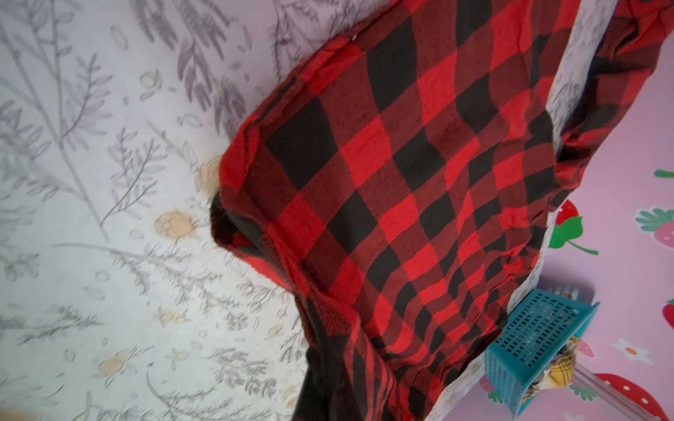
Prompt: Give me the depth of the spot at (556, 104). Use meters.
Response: around 0.299 meters

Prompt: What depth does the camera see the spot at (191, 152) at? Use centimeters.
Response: around 13.5 centimeters

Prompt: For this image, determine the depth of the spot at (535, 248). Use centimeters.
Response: around 39.7 centimeters

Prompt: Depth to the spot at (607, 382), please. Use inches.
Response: around 24.7 inches

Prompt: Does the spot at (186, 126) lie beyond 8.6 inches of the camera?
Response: no

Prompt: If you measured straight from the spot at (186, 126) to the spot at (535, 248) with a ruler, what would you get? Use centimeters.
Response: around 51.4 centimeters

